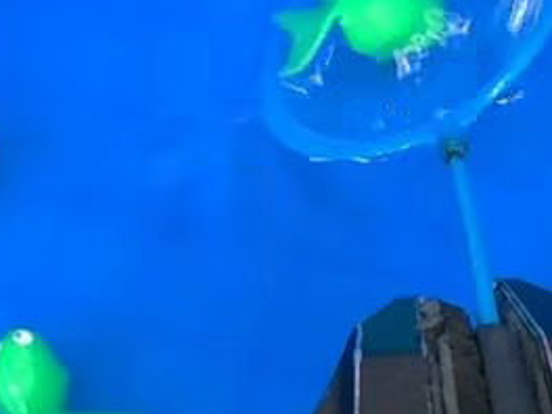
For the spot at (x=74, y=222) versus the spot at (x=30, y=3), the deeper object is the spot at (x=30, y=3).
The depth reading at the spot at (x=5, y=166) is 239 mm.
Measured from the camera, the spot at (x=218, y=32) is 220 mm away.
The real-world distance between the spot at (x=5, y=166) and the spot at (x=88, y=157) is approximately 28 mm.
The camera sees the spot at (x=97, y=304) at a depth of 208 mm.
